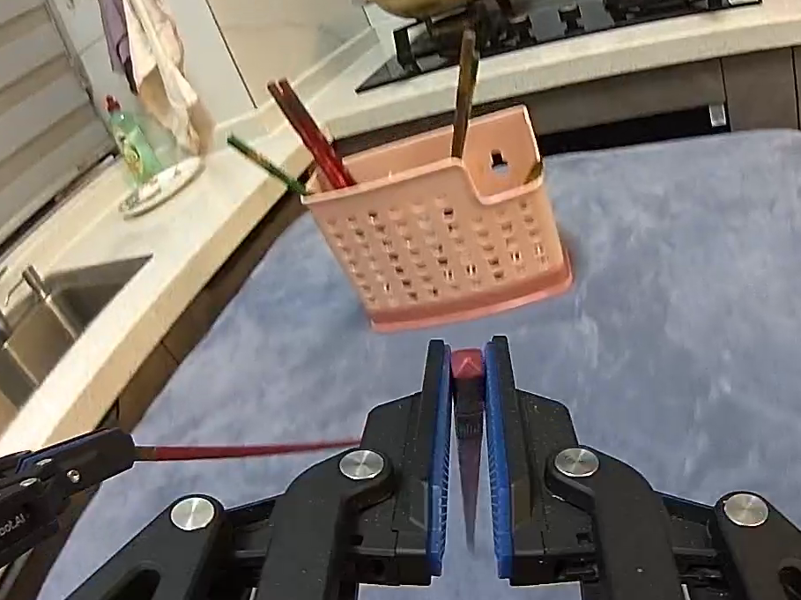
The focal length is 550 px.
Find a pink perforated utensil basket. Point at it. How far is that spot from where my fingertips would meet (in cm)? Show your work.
Where the fingertips would meet: at (474, 373), depth ≈ 12.9 cm
Pink perforated utensil basket: at (433, 237), depth ≈ 42.4 cm
Ahead = object depth - fingertip depth = 42.4 - 12.9 = 29.5 cm
Right of the fingertips ≈ -2.9 cm
Down from the fingertips ≈ -2.5 cm
Total distance = sqrt(ahead^2 + right^2 + down^2) = sqrt(29.5^2 + (-2.9)^2 + (-2.5)^2) = 29.7 cm
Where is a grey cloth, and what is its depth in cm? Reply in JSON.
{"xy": [742, 332], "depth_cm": 34.7}
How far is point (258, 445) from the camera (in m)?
0.400
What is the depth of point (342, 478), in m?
0.071
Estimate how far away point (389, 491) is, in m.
0.073
